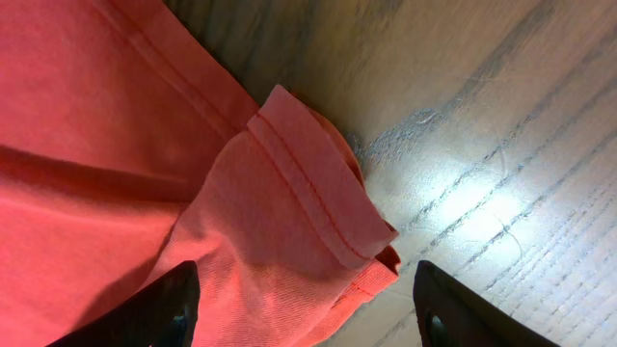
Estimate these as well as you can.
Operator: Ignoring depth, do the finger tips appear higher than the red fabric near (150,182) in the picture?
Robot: No.
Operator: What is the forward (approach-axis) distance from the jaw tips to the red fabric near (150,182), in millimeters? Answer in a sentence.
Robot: Along the tool axis, the red fabric near (150,182) sits beyond the tool tip by 39 mm.
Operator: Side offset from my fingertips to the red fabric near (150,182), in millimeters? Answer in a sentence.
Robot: The side offset from the fingertips to the red fabric near (150,182) works out to 62 mm left.
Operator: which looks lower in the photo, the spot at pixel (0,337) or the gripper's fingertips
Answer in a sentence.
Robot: In the photo, the spot at pixel (0,337) appears lower than the gripper's fingertips.
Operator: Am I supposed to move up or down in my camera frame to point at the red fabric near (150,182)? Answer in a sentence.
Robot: In image space, the end effector points at the red fabric near (150,182) after moving up.
